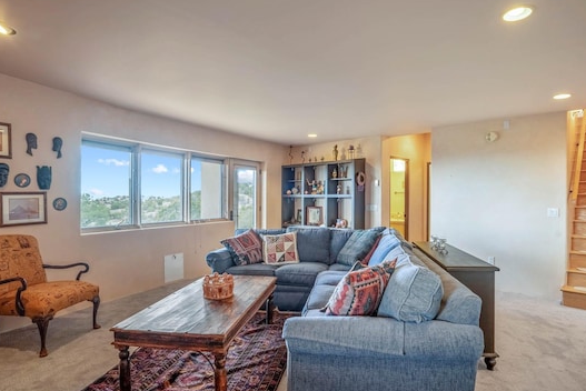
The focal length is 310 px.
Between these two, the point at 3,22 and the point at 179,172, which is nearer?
the point at 3,22

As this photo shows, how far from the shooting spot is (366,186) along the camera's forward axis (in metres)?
5.71

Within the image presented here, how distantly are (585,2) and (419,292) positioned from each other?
1877mm

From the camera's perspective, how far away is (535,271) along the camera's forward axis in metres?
3.83

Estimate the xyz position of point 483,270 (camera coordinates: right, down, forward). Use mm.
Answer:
(1503, 590, 2308)

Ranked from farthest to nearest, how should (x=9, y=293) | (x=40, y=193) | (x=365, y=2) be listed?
(x=40, y=193)
(x=9, y=293)
(x=365, y=2)

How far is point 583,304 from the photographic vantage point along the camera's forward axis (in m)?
3.36

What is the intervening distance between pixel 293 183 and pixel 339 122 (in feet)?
8.03

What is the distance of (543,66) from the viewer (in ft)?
7.82

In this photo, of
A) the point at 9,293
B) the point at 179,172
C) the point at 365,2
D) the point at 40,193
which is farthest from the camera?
the point at 179,172

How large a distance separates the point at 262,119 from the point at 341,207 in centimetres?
256

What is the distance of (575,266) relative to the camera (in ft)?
12.2

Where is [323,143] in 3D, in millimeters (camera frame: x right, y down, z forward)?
(662, -1096, 6446)

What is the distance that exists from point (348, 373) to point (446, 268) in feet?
4.22

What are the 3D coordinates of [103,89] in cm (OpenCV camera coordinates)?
(-197, -112, 339)

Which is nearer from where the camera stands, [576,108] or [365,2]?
[365,2]

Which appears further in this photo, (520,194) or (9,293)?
(520,194)

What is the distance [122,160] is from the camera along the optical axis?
172 inches

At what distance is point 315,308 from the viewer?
90.0 inches

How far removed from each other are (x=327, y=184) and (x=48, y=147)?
4148 millimetres

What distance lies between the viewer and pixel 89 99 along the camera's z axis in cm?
378

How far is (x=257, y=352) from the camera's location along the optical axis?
2528 mm

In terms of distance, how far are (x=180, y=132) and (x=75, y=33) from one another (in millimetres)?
2629
